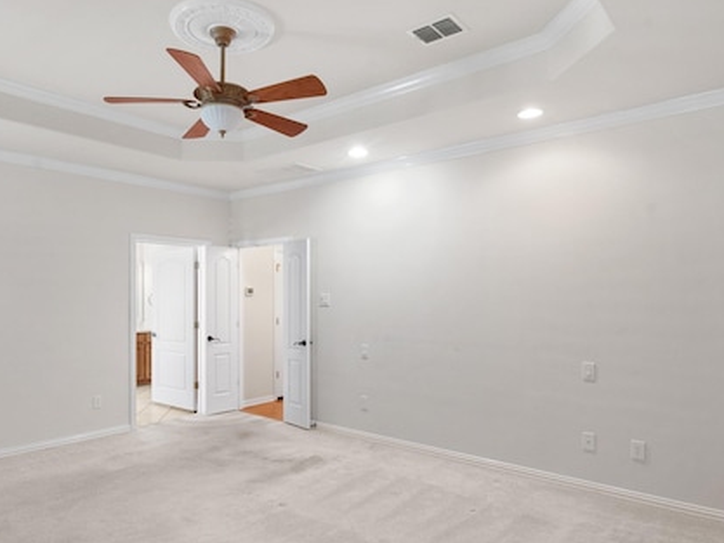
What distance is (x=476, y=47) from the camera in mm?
3644

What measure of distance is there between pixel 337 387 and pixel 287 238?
1.76 meters

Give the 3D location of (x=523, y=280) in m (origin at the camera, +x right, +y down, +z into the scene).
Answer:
(1.27, 0.08, 4.42)

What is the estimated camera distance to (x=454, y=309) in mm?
4773

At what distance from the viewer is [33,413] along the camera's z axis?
460cm

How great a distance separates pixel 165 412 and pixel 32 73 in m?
4.11

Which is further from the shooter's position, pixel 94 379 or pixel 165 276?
pixel 165 276

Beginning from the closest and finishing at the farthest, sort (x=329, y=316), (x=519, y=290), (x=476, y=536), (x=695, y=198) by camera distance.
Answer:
(x=476, y=536), (x=695, y=198), (x=519, y=290), (x=329, y=316)

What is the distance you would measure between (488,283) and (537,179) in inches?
35.4

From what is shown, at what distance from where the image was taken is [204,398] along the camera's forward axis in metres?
6.10

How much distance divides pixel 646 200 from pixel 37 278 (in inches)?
200

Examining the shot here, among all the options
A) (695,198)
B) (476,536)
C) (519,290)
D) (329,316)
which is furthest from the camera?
(329,316)

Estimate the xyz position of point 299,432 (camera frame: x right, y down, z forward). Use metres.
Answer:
(-0.67, 1.70, 5.45)

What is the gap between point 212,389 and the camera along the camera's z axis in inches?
243

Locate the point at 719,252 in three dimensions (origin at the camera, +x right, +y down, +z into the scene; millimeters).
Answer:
(2255, -106, 3665)

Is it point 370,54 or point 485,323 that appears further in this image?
point 485,323

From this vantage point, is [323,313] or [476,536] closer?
[476,536]

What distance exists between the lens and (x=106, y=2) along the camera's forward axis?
2877 mm

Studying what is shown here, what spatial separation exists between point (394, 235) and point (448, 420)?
5.86 feet

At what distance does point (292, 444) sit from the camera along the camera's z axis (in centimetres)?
500

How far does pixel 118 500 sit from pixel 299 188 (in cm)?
367

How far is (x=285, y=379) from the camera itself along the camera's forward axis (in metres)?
5.87

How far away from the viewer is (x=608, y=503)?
374 cm
